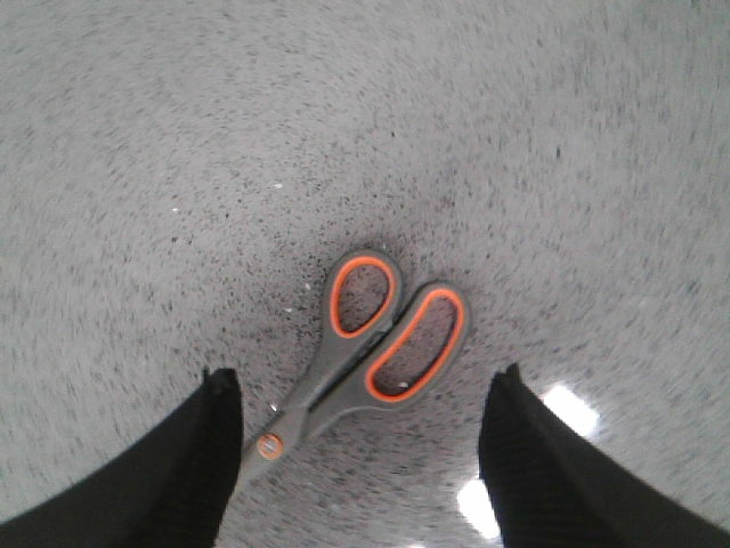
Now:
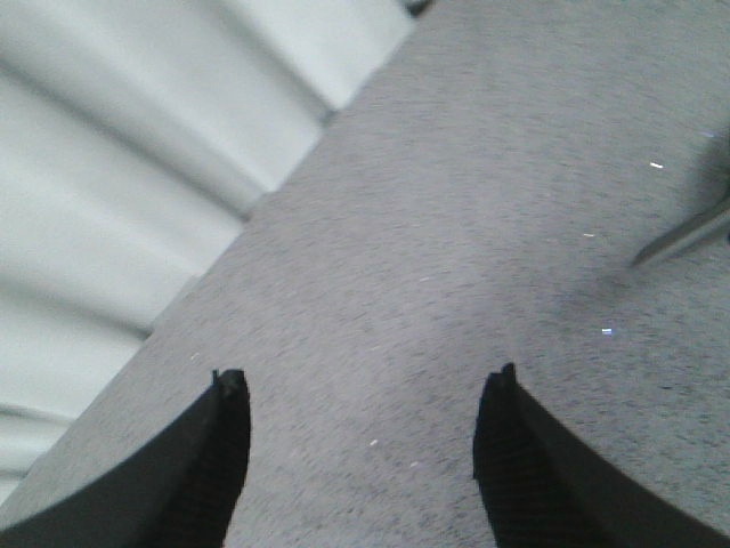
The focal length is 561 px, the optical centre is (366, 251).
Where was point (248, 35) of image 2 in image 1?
out of view
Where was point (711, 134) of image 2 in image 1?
out of view
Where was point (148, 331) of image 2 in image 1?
out of view
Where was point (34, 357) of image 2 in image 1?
out of view
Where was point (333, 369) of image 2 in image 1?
[171, 61]
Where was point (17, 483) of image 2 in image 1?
out of view
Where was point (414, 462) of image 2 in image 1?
[279, 179]
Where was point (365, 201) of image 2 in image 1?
out of view
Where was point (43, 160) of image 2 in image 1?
out of view
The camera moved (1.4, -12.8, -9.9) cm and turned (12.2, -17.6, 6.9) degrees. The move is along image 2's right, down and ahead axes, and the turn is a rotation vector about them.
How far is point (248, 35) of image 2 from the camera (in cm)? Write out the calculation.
Same point in image 1: out of view, so can't triangulate
Estimated depth ≈ 50.7 cm
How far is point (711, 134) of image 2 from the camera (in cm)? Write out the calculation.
Same point in image 1: out of view, so can't triangulate
Estimated depth ≈ 42.9 cm
